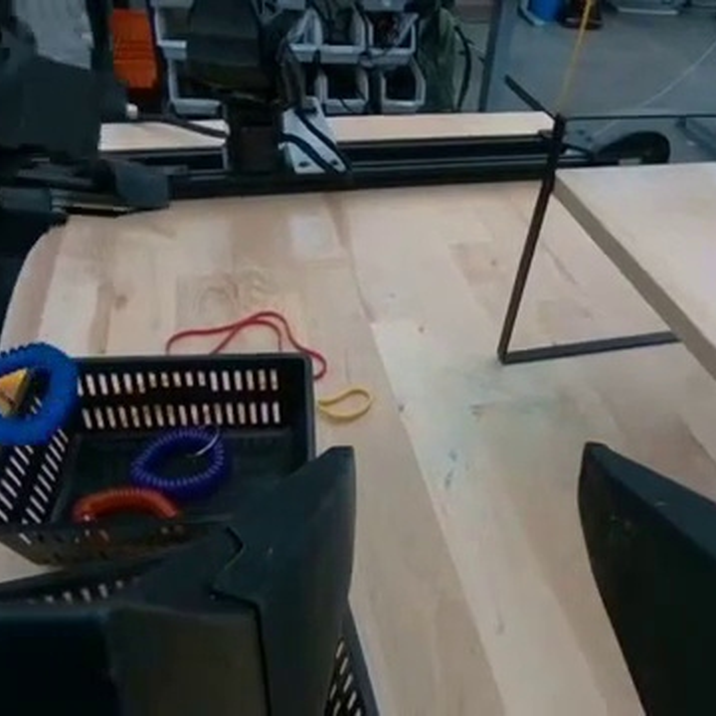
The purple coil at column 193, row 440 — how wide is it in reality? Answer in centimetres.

around 5.2 centimetres

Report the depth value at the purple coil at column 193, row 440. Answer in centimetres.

around 37.8 centimetres

